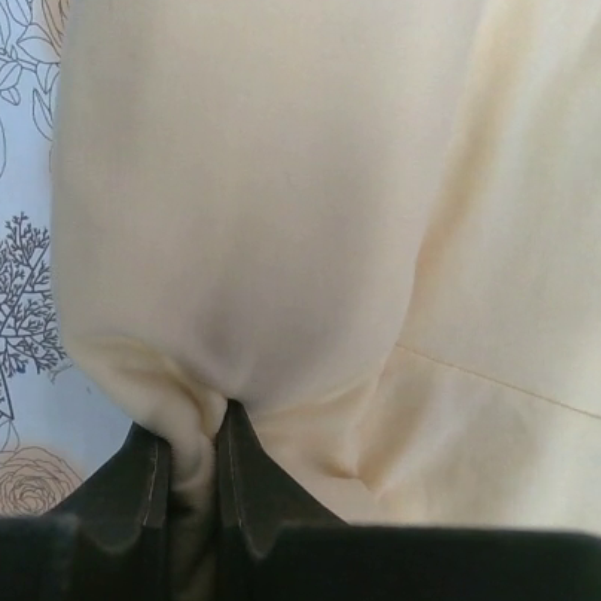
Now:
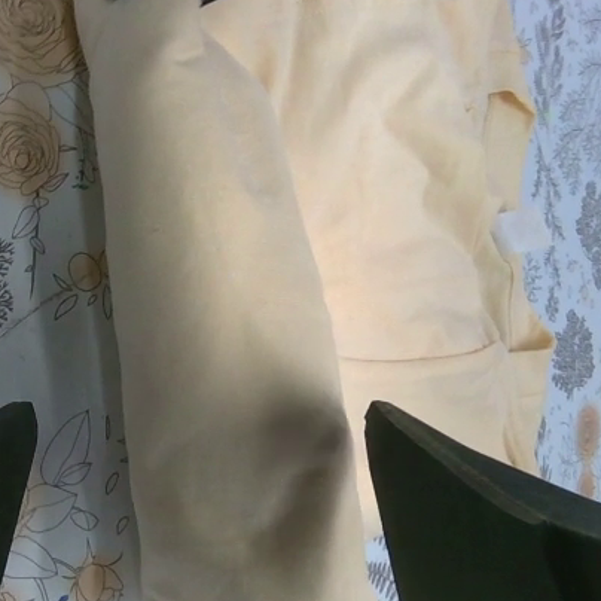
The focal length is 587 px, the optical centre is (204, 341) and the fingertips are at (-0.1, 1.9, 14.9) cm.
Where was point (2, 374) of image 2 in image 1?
[68, 402]
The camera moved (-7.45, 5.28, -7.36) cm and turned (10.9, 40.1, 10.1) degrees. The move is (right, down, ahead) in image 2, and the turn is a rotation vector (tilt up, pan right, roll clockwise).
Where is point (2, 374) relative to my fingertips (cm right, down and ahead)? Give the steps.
In image 1: (68, 402)
Lens distortion: small
Without the rotation = (68, 402) rotated by (-10.9, -40.1, -10.1) degrees = (-569, 697)
Parallax in x = -569 - 2 = -571 px
Pixels from centre = -569 - 204 = -773 px
Depth = (focal length × move right - pixels from centre × move ahead) / parallax = (587 × (-7.45) - (-773) × (-7.36)) / (-571) = (-4373.15 - 5689.28) / (-571) = -10062.43 / (-571) = 17.6 cm
Right of the camera = (x - centre x) × depth / focal length = (2 - 204) × 17.6 / 587 = -6.1 cm
Down from the camera = (y - centre y) × depth / focal length = (374 - 341) × 17.6 / 587 = 1.0 cm
From the fingertips = (right, down, depth) - fingertips = (-6.1, 1.0, 17.6) - (-0.1, 1.9, 14.9) = (-6.0, -0.9, 2.7) cm
Would closing now pinch that exact spot? no
